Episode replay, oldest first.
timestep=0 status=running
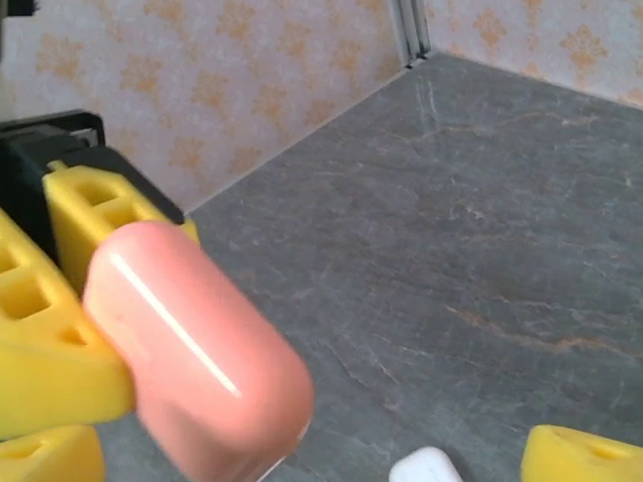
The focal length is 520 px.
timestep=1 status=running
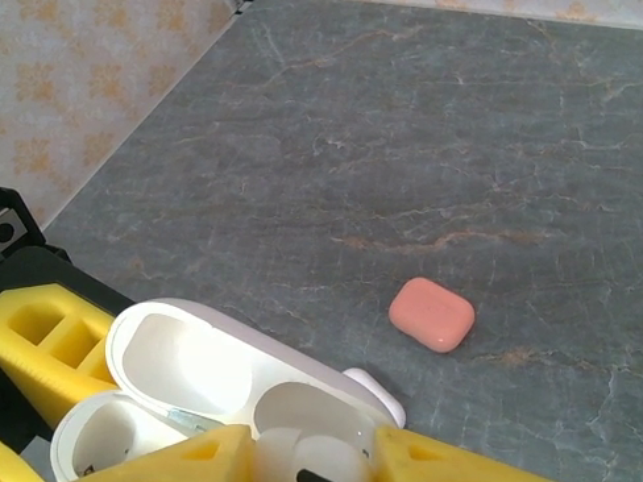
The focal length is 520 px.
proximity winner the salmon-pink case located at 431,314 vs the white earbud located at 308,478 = The white earbud.
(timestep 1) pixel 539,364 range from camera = 353mm.
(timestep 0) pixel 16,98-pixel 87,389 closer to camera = Pixel 87,389.
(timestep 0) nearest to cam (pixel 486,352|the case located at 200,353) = The case located at 200,353.
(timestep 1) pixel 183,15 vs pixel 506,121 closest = Pixel 506,121.
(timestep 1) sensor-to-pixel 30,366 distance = 110mm.
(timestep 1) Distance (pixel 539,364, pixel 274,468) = 315mm.
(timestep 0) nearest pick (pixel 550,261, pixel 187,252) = Pixel 187,252.
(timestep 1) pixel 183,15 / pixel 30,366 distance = 770mm.
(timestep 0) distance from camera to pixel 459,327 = 430mm.
